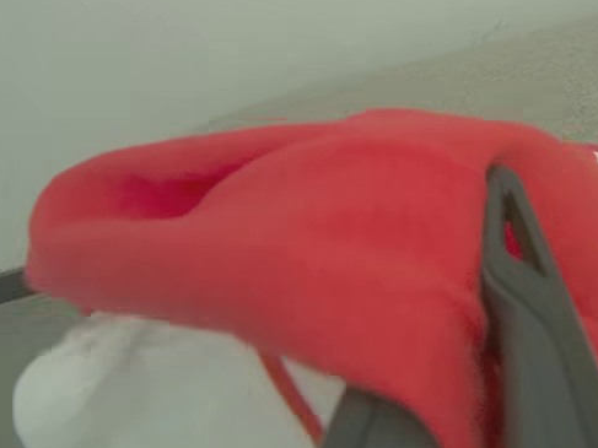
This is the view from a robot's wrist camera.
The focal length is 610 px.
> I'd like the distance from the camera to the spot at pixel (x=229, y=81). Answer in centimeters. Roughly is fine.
Around 68 cm.
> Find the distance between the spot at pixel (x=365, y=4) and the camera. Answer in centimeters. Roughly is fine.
It's about 63 cm away.
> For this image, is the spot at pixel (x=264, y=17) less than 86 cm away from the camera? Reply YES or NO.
YES.
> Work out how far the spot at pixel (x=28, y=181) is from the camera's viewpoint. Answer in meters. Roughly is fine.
That's 0.73 m.
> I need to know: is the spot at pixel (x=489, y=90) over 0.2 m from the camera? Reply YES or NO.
YES.
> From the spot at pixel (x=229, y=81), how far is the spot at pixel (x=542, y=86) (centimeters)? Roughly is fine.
Around 37 cm.
